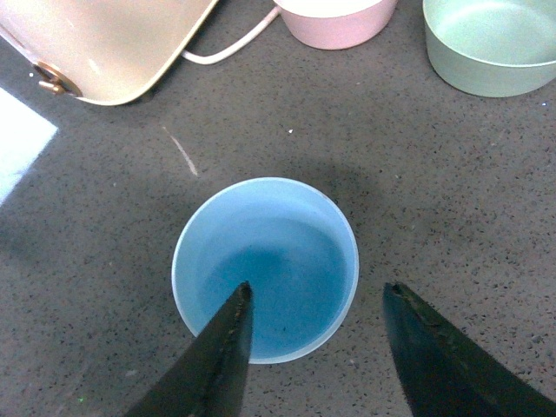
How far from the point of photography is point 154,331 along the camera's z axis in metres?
0.240

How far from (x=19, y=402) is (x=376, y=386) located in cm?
24.5

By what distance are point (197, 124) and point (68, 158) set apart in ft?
0.412

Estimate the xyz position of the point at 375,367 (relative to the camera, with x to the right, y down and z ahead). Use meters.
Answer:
(0.059, 0.095, 0.209)

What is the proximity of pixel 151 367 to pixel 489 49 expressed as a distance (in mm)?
342

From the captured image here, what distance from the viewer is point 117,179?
0.957 feet

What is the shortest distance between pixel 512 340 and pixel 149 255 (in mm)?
245

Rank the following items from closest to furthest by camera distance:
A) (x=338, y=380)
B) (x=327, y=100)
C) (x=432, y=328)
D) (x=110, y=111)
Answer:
(x=432, y=328), (x=338, y=380), (x=327, y=100), (x=110, y=111)

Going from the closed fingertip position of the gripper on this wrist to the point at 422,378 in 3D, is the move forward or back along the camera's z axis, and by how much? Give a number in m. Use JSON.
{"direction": "back", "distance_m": 0.022}

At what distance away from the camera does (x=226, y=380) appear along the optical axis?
0.230 feet

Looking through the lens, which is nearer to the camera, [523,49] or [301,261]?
[301,261]

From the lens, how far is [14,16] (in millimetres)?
229

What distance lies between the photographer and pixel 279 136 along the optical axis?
0.278 m

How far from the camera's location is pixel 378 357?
211mm

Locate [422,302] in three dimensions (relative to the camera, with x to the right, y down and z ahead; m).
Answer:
(0.036, 0.023, 0.087)

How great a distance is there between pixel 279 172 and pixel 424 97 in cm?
12.6

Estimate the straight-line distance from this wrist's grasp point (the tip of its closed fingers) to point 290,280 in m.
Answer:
0.119

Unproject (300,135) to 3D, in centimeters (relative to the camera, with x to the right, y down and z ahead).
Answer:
(1.7, -6.2, 27.5)

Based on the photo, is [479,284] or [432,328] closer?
[432,328]

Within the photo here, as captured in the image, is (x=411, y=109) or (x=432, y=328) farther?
(x=411, y=109)

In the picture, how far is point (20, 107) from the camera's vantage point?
349 millimetres

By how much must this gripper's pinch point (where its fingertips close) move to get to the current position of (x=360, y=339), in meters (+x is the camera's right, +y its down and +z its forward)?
(0.043, 0.057, 0.116)

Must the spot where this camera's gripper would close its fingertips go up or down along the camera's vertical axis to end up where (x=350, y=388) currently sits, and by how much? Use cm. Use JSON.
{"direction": "down", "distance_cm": 8.4}

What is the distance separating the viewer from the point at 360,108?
273mm

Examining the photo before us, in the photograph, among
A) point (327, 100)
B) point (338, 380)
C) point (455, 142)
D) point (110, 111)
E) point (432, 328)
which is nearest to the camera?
point (432, 328)

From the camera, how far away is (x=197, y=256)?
184 mm
